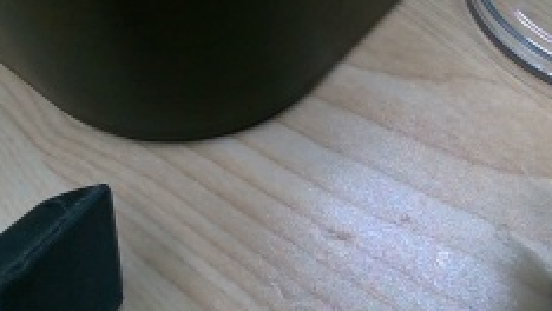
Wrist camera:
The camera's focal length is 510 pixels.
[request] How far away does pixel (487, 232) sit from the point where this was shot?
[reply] 10.6 centimetres
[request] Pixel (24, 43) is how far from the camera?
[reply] 10.2 centimetres
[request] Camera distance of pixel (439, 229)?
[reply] 10.7 centimetres
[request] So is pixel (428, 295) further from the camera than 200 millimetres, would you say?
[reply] No
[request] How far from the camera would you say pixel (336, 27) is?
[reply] 11.4 centimetres
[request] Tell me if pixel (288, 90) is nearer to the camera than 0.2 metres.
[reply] Yes
